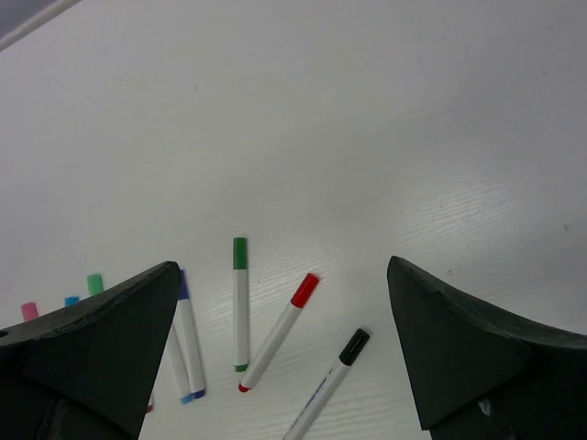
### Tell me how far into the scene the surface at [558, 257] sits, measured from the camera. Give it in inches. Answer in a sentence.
The camera sees the surface at [558, 257] at a depth of 10.7 in.

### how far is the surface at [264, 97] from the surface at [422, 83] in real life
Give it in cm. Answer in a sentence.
The distance separating the surface at [422, 83] and the surface at [264, 97] is roughly 14.9 cm.

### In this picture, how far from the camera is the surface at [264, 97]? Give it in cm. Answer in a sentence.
Relative to the camera, the surface at [264, 97] sits at a depth of 36.0 cm.

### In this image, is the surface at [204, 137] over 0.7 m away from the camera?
No.

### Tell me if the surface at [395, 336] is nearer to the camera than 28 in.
Yes.

